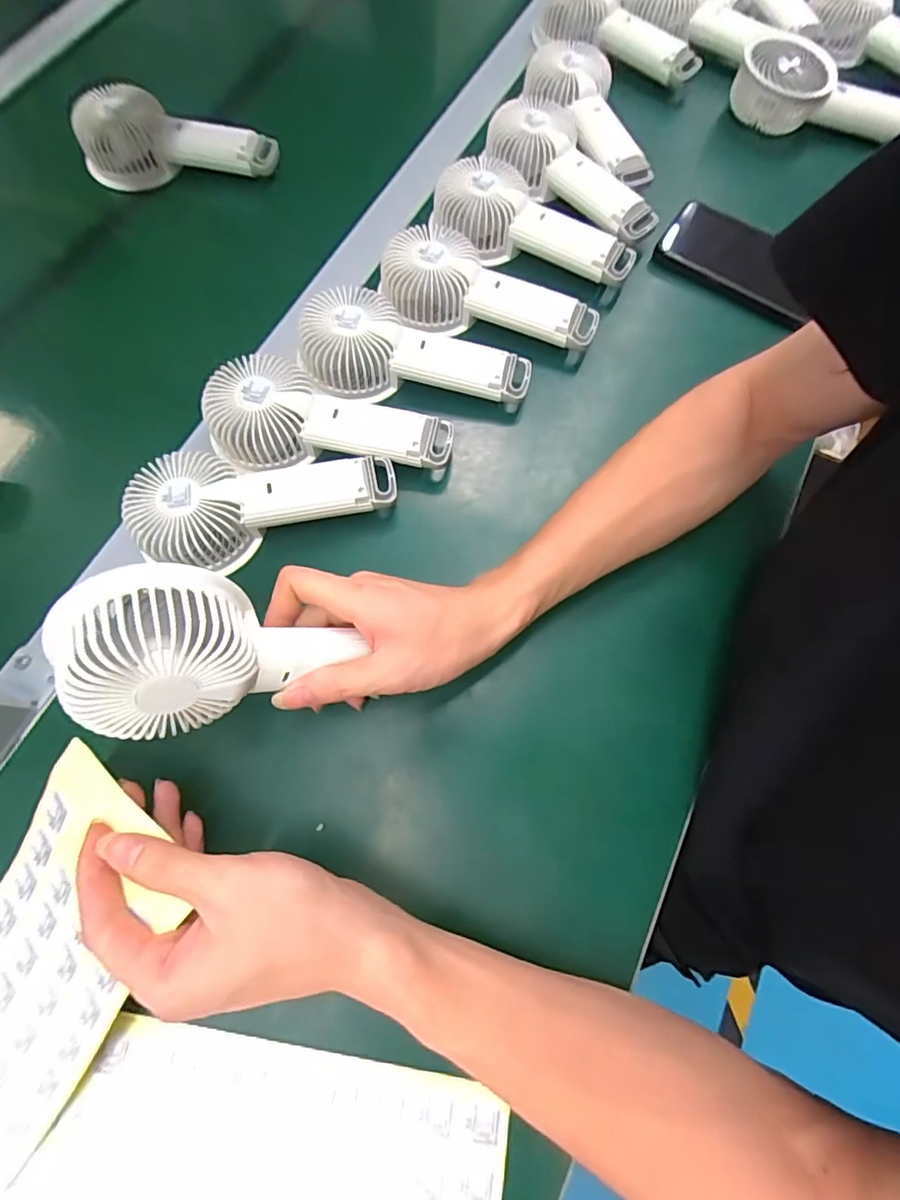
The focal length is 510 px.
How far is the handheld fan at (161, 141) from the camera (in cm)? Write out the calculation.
Endpoints: (74, 100), (272, 175)
Physical span ≈ 19.1 cm
Apparent span = √((272 - 74)² + (175 - 100)²) = 212 px
Depth = focal length × physical span / apparent span = 510 × 19.1 / 212 = 45.9 cm
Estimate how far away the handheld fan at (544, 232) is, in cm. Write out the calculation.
Endpoints: (445, 169), (616, 287)
Physical span ≈ 17.7 cm
Apparent span = √((616 - 445)² + (287 - 169)²) = 208 px
Depth = focal length × physical span / apparent span = 510 × 17.7 / 208 = 43.4 cm
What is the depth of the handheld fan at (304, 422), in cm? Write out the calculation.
Endpoints: (201, 412), (452, 425)
Physical span ≈ 18.1 cm
Apparent span = √((452 - 201)² + (425 - 412)²) = 251 px
Depth = focal length × physical span / apparent span = 510 × 18.1 / 251 = 36.8 cm
